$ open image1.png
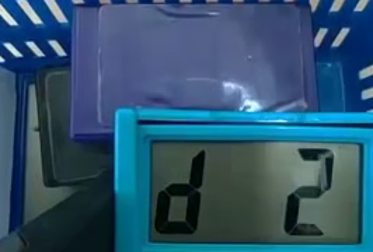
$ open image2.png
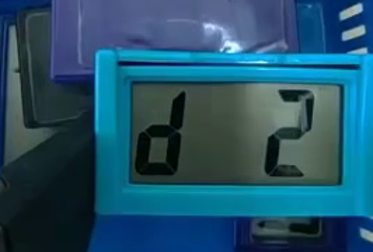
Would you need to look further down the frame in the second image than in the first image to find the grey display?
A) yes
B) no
B
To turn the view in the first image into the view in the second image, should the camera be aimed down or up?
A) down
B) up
A
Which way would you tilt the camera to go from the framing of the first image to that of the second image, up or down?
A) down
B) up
A
